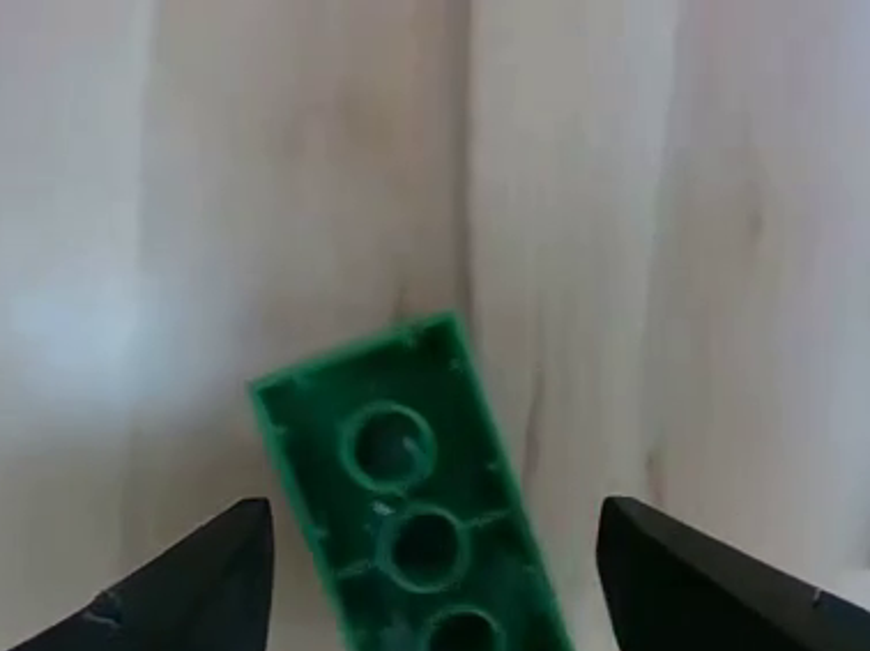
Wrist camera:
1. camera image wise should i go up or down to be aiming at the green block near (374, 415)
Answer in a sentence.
For pointing at the green block, the required shift in the wrist image is up.
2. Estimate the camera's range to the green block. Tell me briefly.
The depth of the green block is 11cm.
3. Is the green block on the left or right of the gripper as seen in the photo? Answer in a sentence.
With the gripper as reference, the green block sits to the left.
